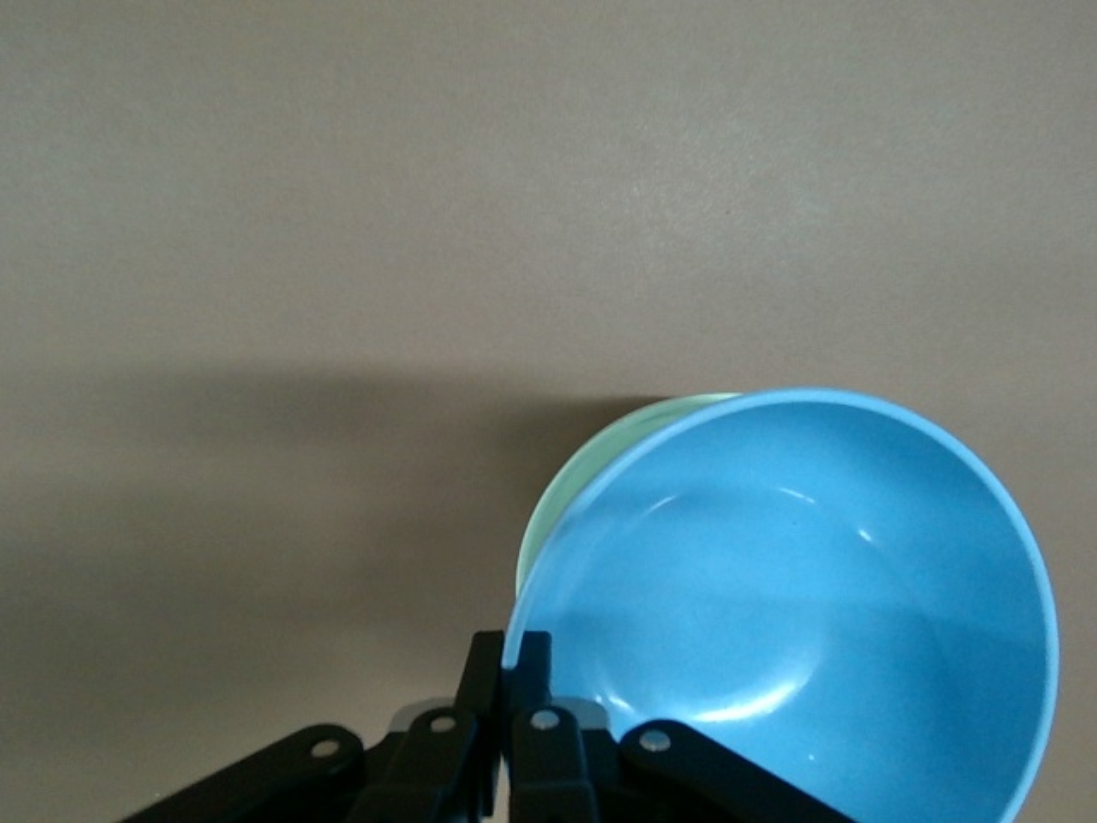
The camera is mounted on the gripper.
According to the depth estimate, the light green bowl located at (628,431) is twenty centimetres from the camera.
